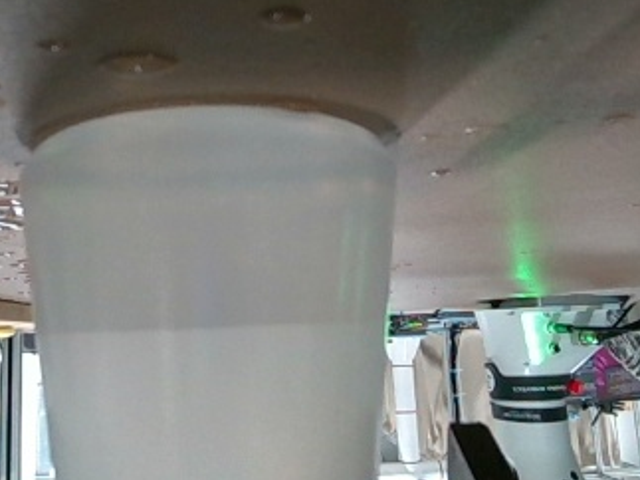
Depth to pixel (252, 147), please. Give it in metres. 0.118m
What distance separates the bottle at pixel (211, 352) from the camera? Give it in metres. 0.116m
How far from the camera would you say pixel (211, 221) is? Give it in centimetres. 11.6cm
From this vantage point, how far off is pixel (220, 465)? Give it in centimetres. 11.7cm
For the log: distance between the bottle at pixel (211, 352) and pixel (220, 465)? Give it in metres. 0.016m
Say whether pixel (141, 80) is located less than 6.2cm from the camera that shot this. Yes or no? No
